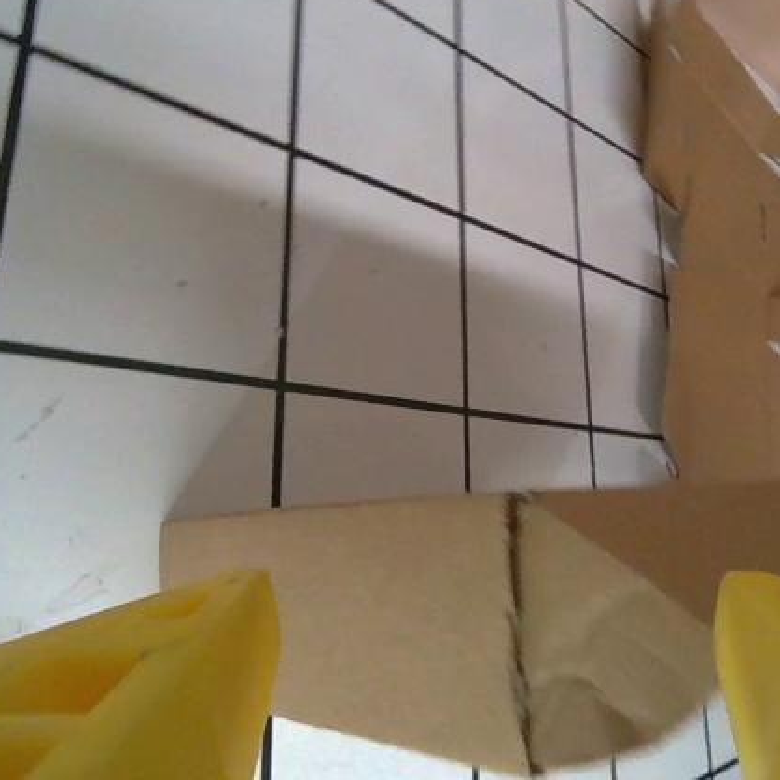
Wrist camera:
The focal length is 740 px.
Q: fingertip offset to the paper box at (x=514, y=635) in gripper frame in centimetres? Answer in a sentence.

Getting the fingertips onto the paper box at (x=514, y=635) requires moving 0.4 cm right, 3.6 cm down and 2.7 cm forward.

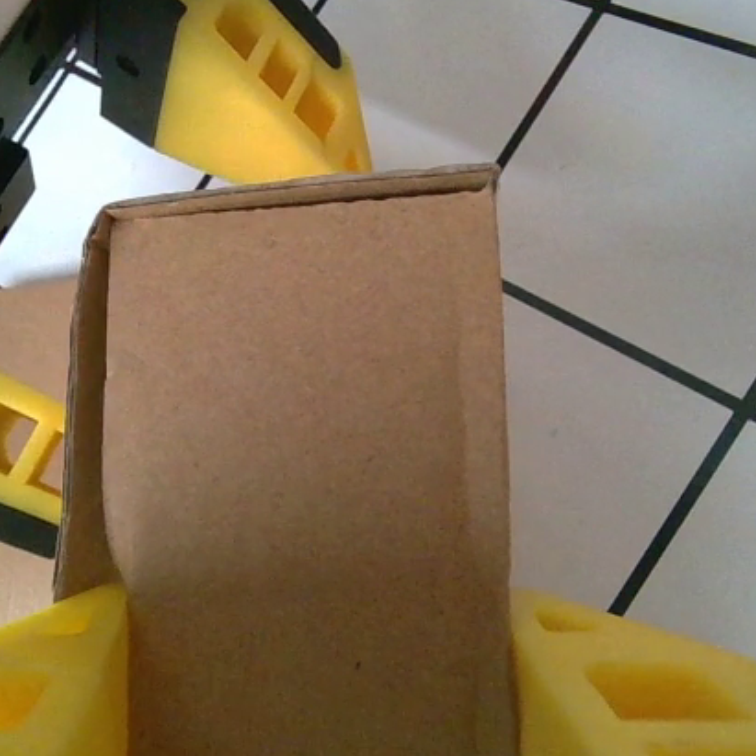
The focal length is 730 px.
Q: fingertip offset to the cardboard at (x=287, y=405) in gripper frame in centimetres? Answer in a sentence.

Getting the fingertips onto the cardboard at (x=287, y=405) requires moving 0.3 cm left, 2.9 cm up and 0.6 cm forward.

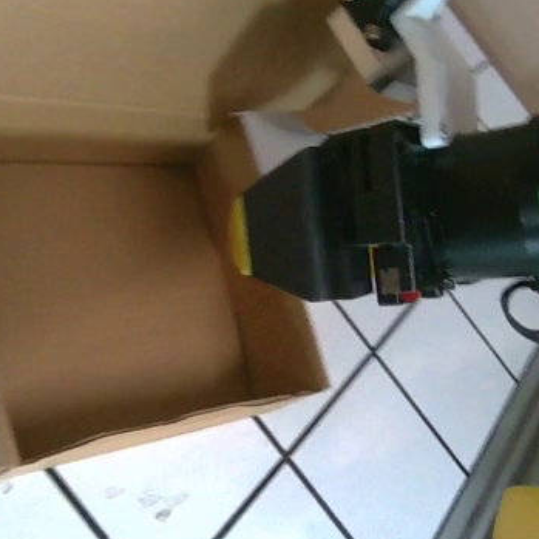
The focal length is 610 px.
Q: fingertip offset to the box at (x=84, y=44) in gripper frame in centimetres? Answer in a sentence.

Getting the fingertips onto the box at (x=84, y=44) requires moving 4.9 cm left, 5.4 cm up and 19.1 cm forward.

